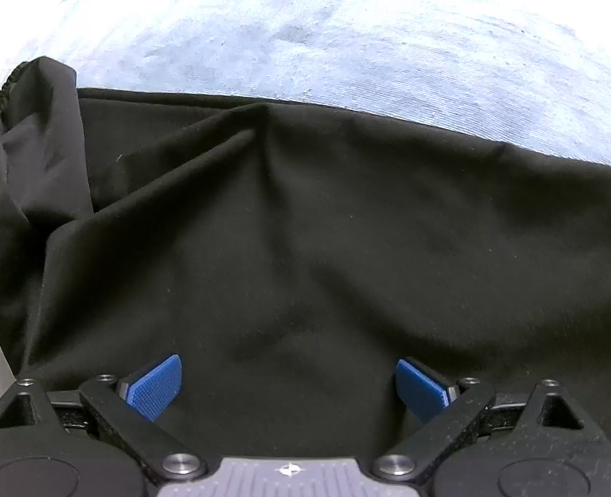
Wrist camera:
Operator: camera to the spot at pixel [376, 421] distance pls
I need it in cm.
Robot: It's roughly 14.5 cm from the lens.
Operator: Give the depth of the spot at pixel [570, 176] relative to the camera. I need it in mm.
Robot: Maybe 141 mm.
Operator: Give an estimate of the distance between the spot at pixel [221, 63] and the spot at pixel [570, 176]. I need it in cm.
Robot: About 21.4 cm apart.
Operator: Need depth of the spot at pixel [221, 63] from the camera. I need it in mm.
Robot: It's about 213 mm away.
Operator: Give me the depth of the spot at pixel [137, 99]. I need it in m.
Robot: Close to 0.215 m.
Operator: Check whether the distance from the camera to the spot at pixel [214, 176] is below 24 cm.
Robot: yes
